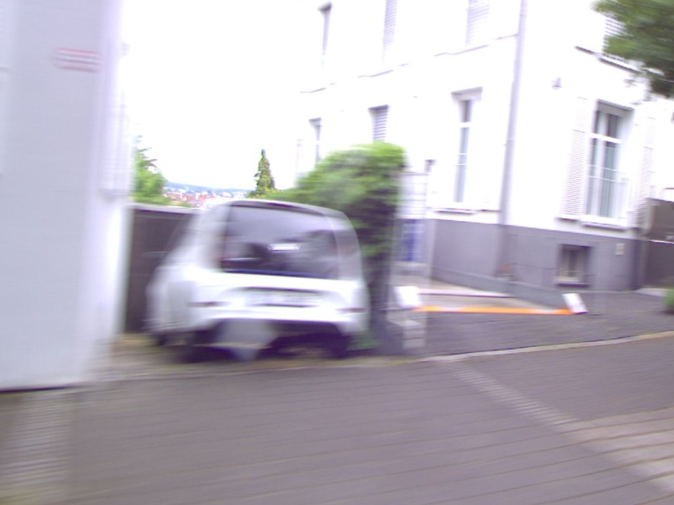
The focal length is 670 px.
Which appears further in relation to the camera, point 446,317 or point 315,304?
point 446,317

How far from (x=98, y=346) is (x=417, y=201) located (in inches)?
129

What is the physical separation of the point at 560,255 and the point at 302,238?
7.59 metres

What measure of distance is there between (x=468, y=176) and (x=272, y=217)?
7373 millimetres

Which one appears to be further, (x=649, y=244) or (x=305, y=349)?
(x=649, y=244)

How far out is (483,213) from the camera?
38.5ft

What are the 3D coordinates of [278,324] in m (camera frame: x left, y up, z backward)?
(0.49, -0.60, -6.00)

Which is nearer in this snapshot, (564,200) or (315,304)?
(315,304)

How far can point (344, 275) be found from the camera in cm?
641

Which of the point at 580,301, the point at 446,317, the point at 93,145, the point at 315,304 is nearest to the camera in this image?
the point at 93,145

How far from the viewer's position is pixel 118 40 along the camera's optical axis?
6.02m

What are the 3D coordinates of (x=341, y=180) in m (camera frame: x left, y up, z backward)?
(-0.07, 0.81, -7.89)

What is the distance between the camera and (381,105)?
15.7 metres

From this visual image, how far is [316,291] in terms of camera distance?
6.17 metres

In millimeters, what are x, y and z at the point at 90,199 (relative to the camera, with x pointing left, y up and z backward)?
(1754, 371, -5194)

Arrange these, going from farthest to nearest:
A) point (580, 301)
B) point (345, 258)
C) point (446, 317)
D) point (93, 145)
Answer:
1. point (580, 301)
2. point (446, 317)
3. point (345, 258)
4. point (93, 145)

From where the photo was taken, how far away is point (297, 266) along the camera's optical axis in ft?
19.9

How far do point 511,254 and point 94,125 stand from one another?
25.5ft

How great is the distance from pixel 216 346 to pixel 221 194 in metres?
1.75

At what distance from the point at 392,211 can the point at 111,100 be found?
9.82 feet

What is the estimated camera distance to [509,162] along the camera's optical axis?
11.2 m

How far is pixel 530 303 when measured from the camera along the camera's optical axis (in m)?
8.41

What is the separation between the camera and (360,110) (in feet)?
52.8
